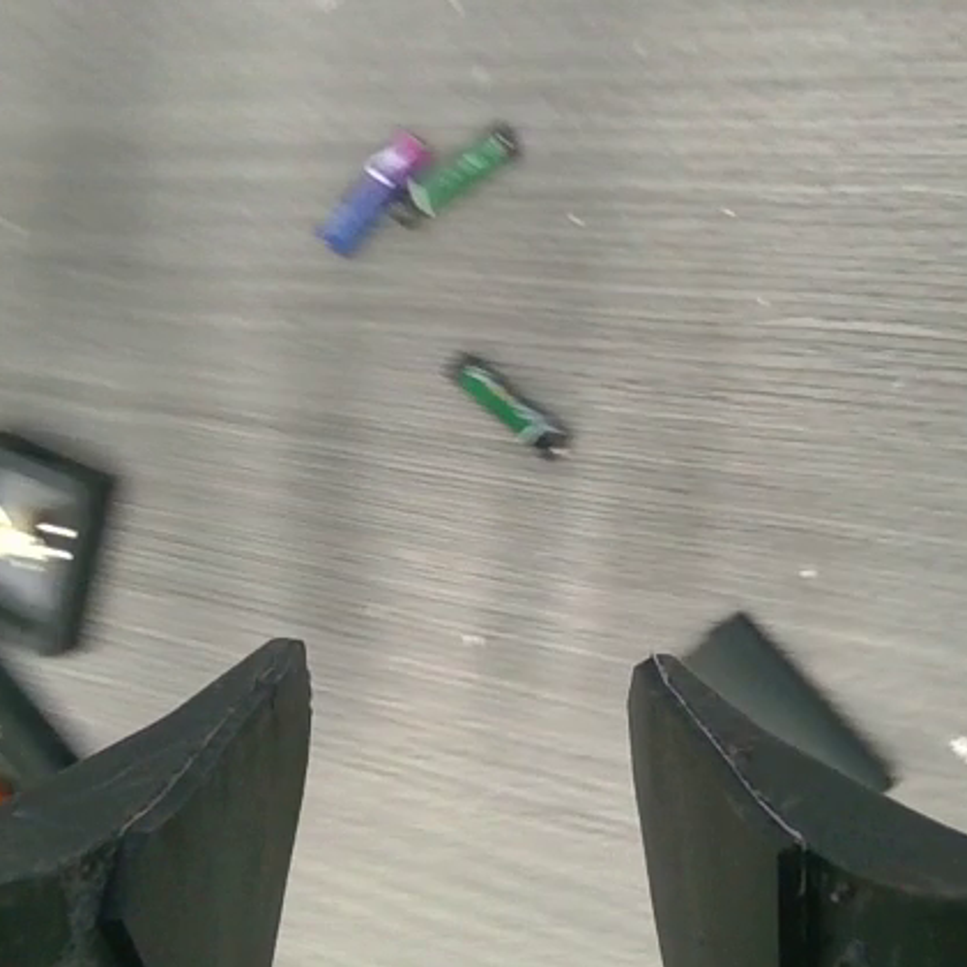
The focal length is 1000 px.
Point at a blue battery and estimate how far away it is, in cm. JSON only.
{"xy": [397, 162], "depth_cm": 30.4}
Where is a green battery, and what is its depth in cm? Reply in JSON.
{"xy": [470, 166], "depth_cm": 29.7}
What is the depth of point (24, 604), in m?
0.38
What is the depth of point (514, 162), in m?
0.30
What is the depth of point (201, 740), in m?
0.10
